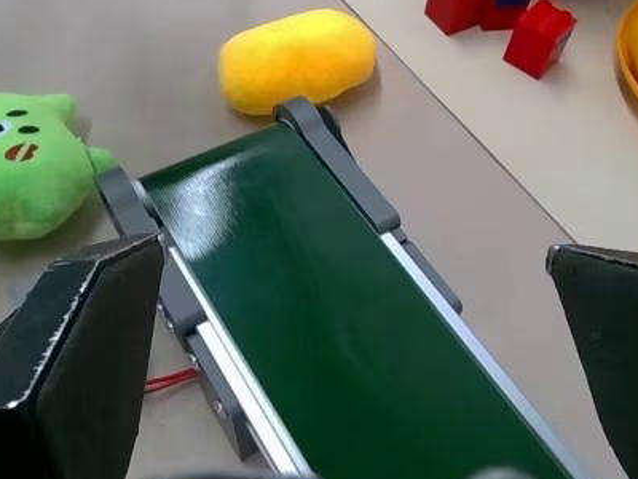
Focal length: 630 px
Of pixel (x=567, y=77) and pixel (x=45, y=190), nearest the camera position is pixel (x=45, y=190).
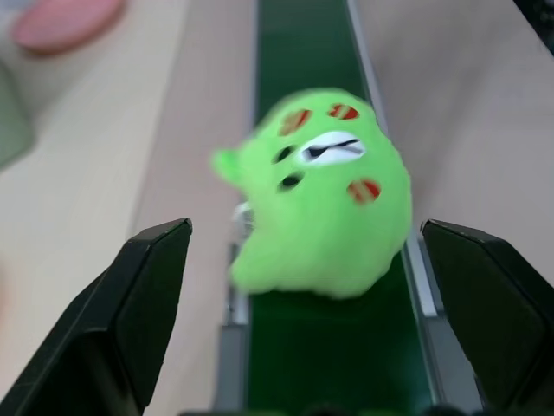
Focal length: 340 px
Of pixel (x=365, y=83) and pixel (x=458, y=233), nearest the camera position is pixel (x=458, y=233).
